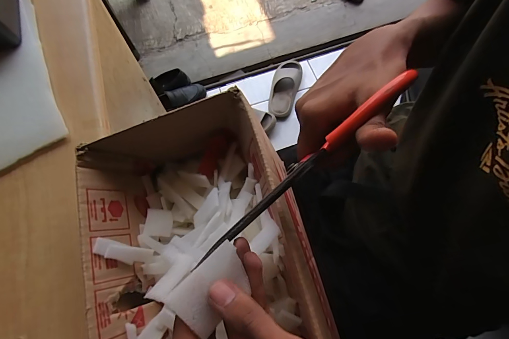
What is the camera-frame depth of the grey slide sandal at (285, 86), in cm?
121.9
